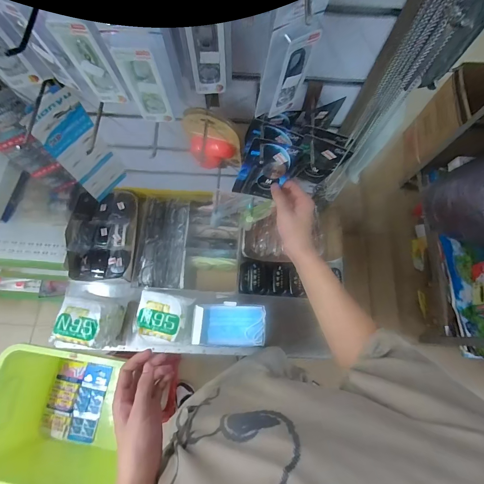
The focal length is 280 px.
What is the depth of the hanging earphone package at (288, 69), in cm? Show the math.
Edge pixels: (303, 20), (266, 116)
Physical span: about 11.9 cm
Span in pixels = sqrt((303 - 266)^2 + (116 - 20)^2) = 103 px
Depth = focal length * physical span / span in pixels = 280 * 11.9 / 103 = 32.3 cm
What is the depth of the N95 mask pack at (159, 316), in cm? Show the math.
Edge pixels: (168, 293), (155, 344)
Physical span: about 13.9 cm
Span in pixels = sqrt((168 - 155)^2 + (344 - 293)^2) = 53 px
Depth = focal length * physical span / span in pixels = 280 * 13.9 / 53 = 73.4 cm
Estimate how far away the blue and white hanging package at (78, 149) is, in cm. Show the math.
Edge pixels: (41, 98), (118, 184)
Physical span: about 23.4 cm
Span in pixels = sqrt((118 - 41)^2 + (184 - 98)^2) = 115 px
Depth = focal length * physical span / span in pixels = 280 * 23.4 / 115 = 57.0 cm
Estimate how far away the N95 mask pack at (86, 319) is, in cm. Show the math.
Edge pixels: (52, 343), (130, 284)
Physical span: about 24.9 cm
Span in pixels = sqrt((130 - 52)^2 + (343 - 284)^2) = 98 px
Depth = focal length * physical span / span in pixels = 280 * 24.9 / 98 = 71.1 cm
